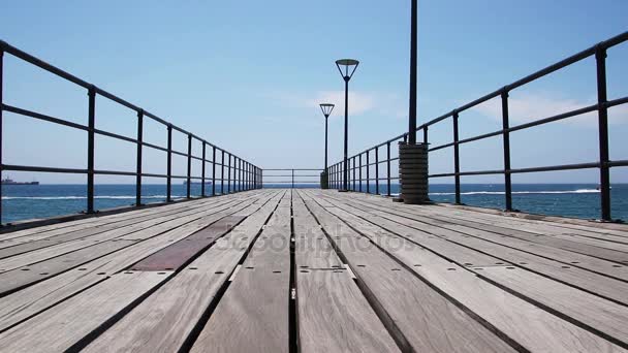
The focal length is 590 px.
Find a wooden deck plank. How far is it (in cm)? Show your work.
Pixel: (187, 247)
Edge pixels: (133, 269), (244, 217)
Size in pixels = √((244 − 133)² + (269 − 217)²) = 123 px
Physical size ≈ 54.8 cm
Distance = focal length × physical size ÷ size in pixels = 590 × 54.8 ÷ 123 = 262.9 cm
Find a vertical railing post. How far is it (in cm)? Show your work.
Pixel: (603, 131)
Edge pixels: (599, 46), (607, 220)
Size in pixels = √((607 − 599)² + (220 − 46)²) = 174 px
Physical size ≈ 101.0 cm
Distance = focal length × physical size ÷ size in pixels = 590 × 101.0 ÷ 174 = 342.5 cm
